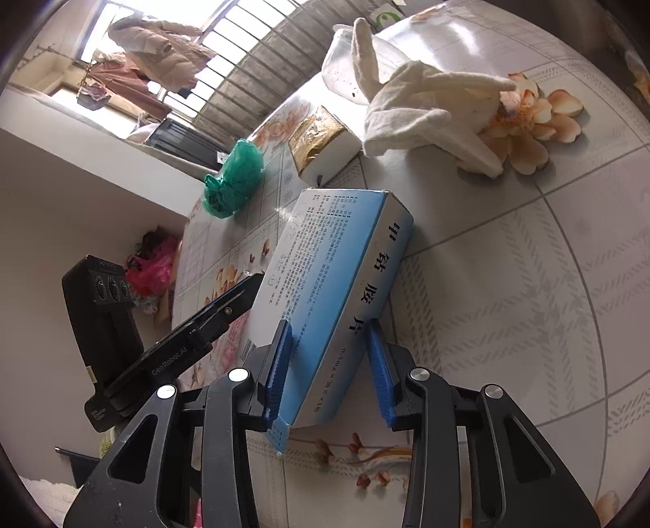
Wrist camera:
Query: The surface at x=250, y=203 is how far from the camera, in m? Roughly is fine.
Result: 0.32 m
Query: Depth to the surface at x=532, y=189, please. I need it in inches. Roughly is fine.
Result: 4 in
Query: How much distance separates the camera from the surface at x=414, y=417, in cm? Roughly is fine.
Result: 7 cm
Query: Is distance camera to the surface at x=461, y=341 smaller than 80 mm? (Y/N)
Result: N
